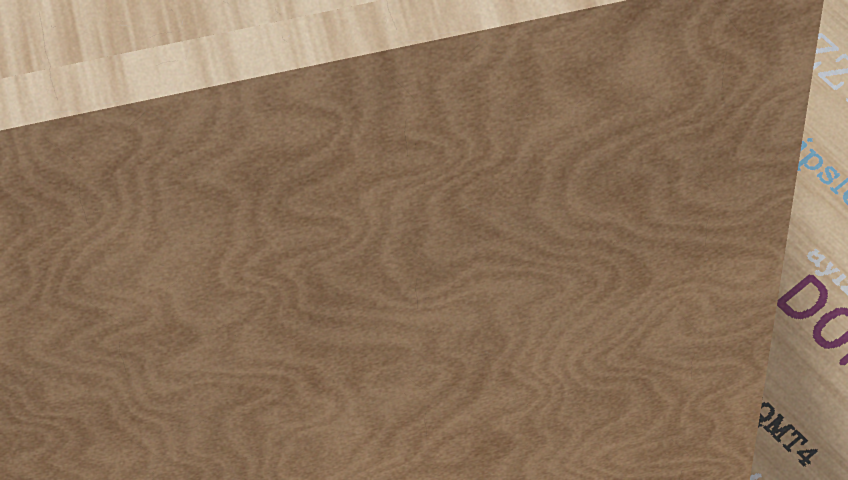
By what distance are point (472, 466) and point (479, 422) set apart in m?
0.022

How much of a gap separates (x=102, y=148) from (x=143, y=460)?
0.413 ft

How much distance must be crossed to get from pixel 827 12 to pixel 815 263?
81 mm

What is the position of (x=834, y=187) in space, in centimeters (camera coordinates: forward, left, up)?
(80.9, -11.1, 1.4)

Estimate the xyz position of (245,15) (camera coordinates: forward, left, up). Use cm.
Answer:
(52.3, 3.1, 3.9)

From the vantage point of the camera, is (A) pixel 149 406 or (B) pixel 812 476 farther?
(B) pixel 812 476

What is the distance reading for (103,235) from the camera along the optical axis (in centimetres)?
55.0

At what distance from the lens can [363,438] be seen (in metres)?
0.649

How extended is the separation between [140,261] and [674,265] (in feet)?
0.382

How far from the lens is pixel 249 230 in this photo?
22.08 inches

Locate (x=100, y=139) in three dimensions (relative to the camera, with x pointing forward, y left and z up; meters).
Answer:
(0.522, 0.057, 0.018)

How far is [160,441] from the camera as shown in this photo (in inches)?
24.72

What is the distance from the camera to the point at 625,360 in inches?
25.38

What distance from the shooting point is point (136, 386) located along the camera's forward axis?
0.604 metres

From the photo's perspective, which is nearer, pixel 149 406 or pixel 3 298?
pixel 3 298

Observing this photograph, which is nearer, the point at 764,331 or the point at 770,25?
the point at 770,25

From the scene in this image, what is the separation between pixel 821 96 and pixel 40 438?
0.293m

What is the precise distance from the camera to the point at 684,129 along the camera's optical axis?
1.854 feet

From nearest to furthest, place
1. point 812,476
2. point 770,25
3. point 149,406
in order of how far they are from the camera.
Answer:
1. point 770,25
2. point 149,406
3. point 812,476

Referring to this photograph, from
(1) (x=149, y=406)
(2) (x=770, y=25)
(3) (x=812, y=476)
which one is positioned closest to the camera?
(2) (x=770, y=25)

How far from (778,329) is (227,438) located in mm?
206

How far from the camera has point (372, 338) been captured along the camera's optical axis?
60.9 centimetres

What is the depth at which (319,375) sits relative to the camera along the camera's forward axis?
0.618 meters
